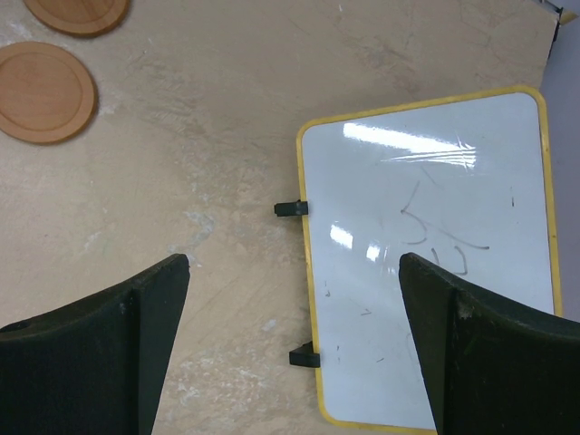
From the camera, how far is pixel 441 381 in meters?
0.108

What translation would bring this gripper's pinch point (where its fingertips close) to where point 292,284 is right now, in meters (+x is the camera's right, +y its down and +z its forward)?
(-0.003, 0.049, 0.223)

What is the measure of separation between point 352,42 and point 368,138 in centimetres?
14.4

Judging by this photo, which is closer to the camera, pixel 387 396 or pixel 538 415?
pixel 538 415

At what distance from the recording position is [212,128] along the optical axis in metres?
0.355

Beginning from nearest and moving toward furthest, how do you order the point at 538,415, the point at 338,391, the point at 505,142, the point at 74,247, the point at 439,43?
the point at 538,415 → the point at 505,142 → the point at 74,247 → the point at 338,391 → the point at 439,43

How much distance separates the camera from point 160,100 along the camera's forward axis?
343 mm

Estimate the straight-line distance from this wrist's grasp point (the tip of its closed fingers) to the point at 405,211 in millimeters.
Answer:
198

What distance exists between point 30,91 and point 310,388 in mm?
388

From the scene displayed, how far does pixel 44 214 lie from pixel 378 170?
30.3cm

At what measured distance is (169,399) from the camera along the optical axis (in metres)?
0.339

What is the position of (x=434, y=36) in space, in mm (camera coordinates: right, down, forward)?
(168, -225, 427)

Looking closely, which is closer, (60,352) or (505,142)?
(60,352)

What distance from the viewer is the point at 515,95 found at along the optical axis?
0.288 meters

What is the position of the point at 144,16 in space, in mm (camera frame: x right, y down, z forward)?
(-147, -199, 341)

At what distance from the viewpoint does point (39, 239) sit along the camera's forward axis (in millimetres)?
313

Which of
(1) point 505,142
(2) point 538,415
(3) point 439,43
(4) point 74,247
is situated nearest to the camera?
(2) point 538,415

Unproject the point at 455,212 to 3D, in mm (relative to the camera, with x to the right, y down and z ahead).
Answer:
(138, -8, 306)

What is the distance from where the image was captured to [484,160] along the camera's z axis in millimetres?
297

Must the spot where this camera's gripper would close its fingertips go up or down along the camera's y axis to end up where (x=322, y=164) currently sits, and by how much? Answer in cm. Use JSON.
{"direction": "up", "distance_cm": 7.1}

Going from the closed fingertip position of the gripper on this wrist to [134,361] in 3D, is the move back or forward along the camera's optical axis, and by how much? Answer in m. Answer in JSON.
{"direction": "back", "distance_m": 0.049}

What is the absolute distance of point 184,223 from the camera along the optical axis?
0.346 meters

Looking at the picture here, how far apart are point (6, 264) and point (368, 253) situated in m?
0.321

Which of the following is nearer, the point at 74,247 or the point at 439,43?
the point at 74,247

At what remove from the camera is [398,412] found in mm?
329

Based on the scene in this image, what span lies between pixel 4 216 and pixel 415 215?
361mm

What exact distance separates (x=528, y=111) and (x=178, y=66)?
31.8 cm
